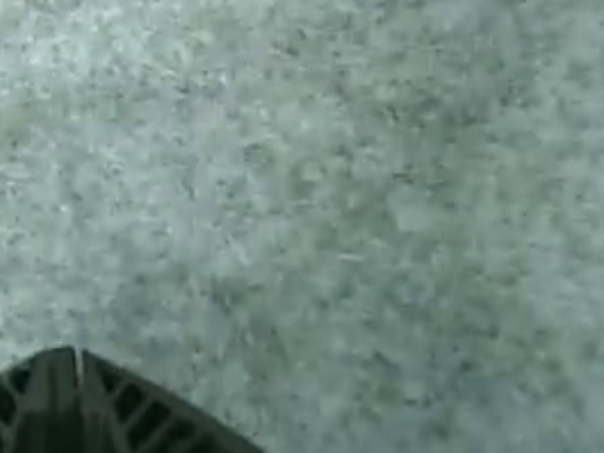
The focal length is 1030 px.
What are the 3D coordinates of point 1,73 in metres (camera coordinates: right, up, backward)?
(-0.050, 0.025, -0.165)

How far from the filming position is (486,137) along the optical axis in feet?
0.538

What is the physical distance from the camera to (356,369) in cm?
15.5

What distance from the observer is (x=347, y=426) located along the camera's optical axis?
0.153 metres

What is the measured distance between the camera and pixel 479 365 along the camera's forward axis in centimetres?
15.5

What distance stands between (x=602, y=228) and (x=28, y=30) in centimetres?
9.5

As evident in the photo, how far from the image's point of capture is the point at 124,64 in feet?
0.543

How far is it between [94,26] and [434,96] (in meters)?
0.056

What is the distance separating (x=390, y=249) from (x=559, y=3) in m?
0.048

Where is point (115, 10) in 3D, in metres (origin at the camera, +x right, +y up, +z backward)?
(-0.031, 0.036, -0.168)

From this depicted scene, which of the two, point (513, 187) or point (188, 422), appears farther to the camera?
point (513, 187)

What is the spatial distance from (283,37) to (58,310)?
0.187 ft

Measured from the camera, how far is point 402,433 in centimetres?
15.3

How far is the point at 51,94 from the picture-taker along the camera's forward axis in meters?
0.164

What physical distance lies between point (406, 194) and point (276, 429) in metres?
0.041

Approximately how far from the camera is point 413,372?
155 mm

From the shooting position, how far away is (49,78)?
16.5 centimetres

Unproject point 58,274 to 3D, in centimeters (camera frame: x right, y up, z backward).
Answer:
(-3.8, -0.8, -15.7)
